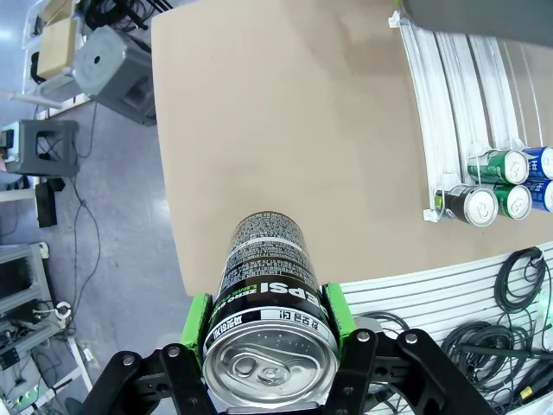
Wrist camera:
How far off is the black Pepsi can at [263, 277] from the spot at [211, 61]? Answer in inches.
20.6

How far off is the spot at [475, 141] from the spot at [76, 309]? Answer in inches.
87.7

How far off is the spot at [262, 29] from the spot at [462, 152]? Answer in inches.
17.1

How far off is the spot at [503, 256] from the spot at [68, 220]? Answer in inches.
83.6

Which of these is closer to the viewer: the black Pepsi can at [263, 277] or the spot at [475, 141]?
black Pepsi can at [263, 277]

